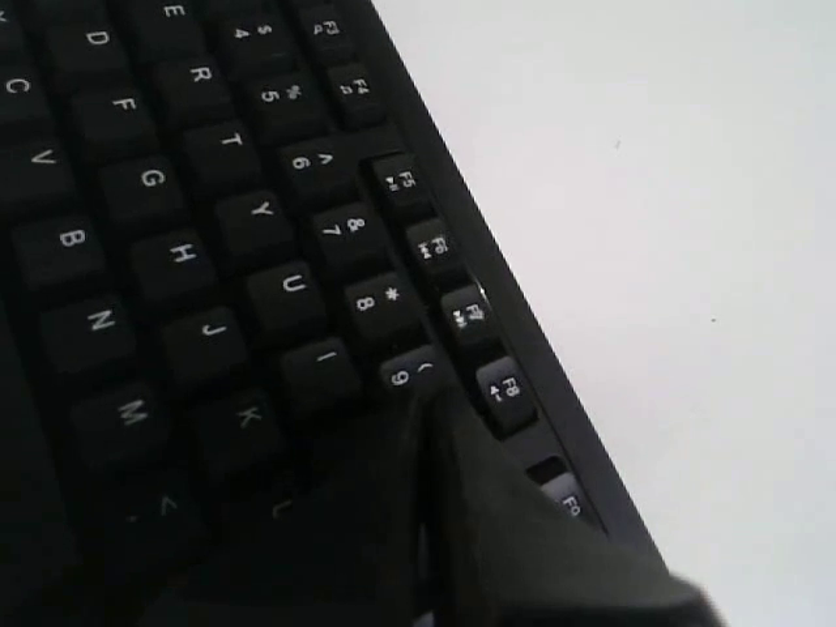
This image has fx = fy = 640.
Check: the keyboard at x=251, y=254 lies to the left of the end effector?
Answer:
yes
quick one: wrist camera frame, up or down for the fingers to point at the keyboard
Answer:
up
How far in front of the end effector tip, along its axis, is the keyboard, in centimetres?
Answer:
3.4 centimeters
